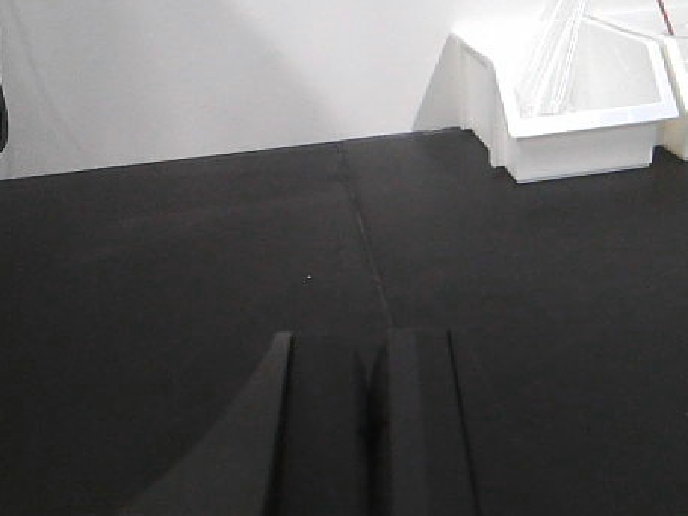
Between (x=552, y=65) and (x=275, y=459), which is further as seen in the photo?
(x=552, y=65)

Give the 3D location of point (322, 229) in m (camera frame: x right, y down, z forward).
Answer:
(-0.018, -0.025, 0.639)

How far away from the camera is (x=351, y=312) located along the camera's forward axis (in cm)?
51.1

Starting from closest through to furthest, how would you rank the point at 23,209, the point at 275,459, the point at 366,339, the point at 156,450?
the point at 275,459 → the point at 156,450 → the point at 366,339 → the point at 23,209

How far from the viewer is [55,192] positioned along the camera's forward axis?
79.4 cm

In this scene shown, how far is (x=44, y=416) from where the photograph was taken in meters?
0.44

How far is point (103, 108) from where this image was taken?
32.58 inches

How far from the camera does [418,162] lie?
766mm

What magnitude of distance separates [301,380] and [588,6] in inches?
32.88

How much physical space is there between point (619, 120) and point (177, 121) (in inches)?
18.67

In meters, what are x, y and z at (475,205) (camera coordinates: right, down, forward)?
(0.116, -0.047, 0.652)

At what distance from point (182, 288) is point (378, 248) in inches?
6.06

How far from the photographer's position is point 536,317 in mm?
483

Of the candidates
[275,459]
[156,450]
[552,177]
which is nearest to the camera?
[275,459]

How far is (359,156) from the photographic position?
801 millimetres

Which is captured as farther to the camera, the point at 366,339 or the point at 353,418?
the point at 366,339

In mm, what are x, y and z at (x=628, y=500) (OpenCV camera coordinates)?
(127, 107, 342)

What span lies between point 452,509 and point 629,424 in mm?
338

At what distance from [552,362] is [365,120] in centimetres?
48.6

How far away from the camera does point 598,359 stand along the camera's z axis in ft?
1.43

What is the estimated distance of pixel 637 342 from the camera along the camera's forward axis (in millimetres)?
447

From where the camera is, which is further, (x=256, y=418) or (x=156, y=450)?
(x=156, y=450)

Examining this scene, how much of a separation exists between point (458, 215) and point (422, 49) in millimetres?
279
